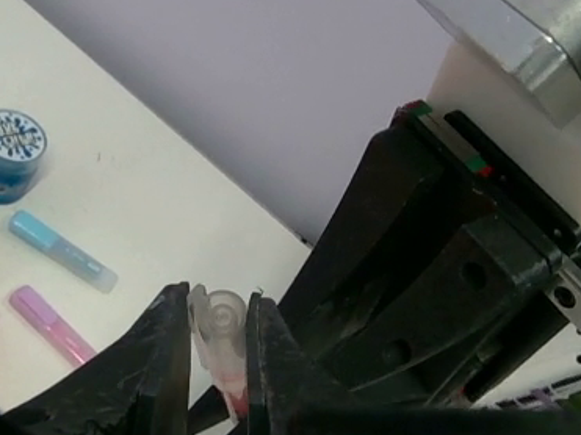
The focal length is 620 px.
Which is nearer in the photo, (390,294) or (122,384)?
(122,384)

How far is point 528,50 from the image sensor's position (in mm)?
122

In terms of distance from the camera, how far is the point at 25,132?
1.863ft

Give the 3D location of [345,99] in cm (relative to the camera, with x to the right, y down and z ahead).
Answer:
(6.4, -14.0, 74.6)

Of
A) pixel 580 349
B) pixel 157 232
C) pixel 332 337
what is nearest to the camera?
pixel 332 337

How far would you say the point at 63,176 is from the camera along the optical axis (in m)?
0.653

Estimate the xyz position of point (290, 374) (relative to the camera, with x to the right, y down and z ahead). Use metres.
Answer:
(0.000, 0.024, 0.092)

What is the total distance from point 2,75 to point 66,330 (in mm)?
321

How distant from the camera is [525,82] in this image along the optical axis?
0.124m

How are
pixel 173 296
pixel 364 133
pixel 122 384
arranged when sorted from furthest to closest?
pixel 364 133
pixel 173 296
pixel 122 384

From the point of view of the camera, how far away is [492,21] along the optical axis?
125 mm

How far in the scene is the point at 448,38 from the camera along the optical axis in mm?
670

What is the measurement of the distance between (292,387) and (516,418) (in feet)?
0.180

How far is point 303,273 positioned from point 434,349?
0.047 meters

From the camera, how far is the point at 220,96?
0.799 m

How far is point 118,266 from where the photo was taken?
0.631 meters

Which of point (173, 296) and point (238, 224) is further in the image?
point (238, 224)

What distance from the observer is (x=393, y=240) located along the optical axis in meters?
0.177

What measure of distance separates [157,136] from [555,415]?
770 mm

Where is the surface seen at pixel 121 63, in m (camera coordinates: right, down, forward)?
(-0.229, -0.208, 0.821)

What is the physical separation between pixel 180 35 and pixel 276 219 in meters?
0.265

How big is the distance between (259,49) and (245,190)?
198 millimetres
